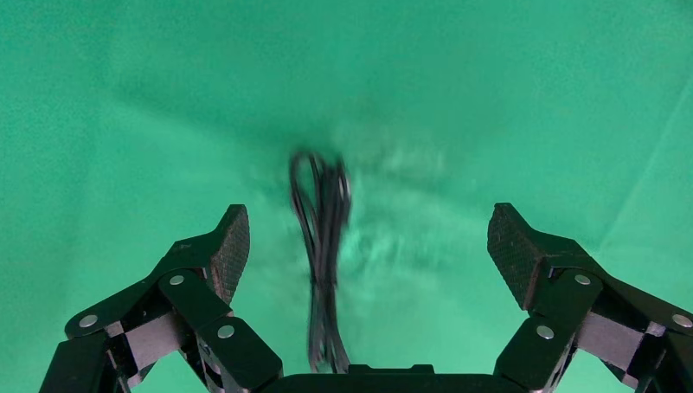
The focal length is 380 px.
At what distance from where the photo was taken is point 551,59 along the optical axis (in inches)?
9.85

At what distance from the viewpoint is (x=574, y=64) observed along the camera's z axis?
0.254 m

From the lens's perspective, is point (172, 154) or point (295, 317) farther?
point (295, 317)

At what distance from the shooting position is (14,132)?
0.673ft

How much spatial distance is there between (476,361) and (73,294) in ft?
0.947

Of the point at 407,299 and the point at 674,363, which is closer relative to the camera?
the point at 674,363

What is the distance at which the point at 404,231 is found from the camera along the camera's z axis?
0.859ft

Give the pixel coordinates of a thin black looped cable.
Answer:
(321, 246)

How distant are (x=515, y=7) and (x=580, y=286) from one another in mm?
208

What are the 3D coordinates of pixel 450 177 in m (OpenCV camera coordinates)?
(0.071, -0.013, 0.258)

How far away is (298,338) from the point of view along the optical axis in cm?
26.5

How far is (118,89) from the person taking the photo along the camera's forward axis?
0.686ft

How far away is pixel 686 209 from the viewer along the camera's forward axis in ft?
0.978

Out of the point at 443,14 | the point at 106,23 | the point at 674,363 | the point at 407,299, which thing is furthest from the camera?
the point at 407,299

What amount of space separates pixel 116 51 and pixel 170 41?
0.029m

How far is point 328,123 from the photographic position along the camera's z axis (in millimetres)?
233

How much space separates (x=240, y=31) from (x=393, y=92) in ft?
0.315

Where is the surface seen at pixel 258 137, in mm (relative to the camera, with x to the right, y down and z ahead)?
(-53, -36, 228)
